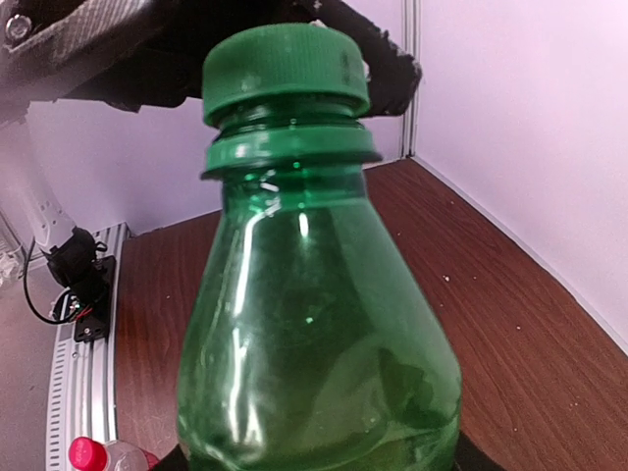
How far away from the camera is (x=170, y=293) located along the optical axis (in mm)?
509

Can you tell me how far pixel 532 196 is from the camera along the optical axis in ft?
1.66

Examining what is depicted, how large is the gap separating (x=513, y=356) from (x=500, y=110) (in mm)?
420

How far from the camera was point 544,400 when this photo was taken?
319 mm

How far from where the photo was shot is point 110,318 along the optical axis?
47.1cm

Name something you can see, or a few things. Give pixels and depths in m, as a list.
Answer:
- green bottle (314,325): 0.049 m
- red-capped bottle (89,454): 0.173 m

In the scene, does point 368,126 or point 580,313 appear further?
point 368,126

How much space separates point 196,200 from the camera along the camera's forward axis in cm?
70.8

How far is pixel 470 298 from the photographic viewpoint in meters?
0.46

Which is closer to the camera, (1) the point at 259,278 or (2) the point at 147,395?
(1) the point at 259,278

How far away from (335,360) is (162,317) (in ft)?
1.66

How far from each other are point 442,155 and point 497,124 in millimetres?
197

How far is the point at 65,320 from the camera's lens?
0.45 metres

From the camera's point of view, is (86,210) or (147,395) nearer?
(147,395)

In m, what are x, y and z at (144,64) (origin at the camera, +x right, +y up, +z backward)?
(-0.058, 0.056, -0.091)

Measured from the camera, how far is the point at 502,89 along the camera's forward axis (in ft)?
1.62

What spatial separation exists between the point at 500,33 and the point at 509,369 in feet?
1.76

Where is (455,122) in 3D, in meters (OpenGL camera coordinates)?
(0.294, 0.239, -0.647)
